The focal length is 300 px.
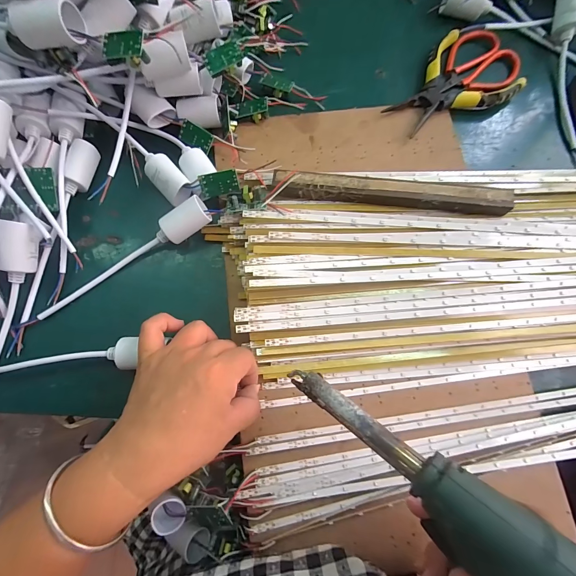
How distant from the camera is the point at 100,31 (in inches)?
9.63

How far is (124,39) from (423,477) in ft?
1.190

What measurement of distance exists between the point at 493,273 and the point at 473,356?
7.6cm

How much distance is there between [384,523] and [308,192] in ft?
0.975

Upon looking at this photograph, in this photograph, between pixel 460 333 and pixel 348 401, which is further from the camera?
pixel 460 333

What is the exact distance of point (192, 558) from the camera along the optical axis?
0.850 feet

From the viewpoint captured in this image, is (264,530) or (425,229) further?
(425,229)

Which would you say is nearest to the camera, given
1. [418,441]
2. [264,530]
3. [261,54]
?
[264,530]

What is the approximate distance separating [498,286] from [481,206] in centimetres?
7.4

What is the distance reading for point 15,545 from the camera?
0.151m

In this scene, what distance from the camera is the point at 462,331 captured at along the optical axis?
27.0cm

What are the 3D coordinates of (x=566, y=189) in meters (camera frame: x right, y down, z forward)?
(0.263, -0.092, 0.311)

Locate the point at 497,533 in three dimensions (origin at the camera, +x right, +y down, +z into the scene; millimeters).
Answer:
(94, 112, 136)

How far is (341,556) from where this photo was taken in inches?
7.33

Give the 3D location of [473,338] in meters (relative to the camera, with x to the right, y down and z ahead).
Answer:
(0.161, 0.046, 0.272)

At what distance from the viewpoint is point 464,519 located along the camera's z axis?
0.466ft

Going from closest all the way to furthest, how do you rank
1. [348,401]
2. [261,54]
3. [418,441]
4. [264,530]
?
[348,401]
[264,530]
[418,441]
[261,54]

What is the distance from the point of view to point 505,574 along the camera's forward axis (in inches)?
5.16

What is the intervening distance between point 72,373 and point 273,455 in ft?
0.626

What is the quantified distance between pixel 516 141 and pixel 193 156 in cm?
34.8

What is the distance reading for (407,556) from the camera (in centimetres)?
22.7

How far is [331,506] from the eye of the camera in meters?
0.240

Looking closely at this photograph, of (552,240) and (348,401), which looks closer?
(348,401)
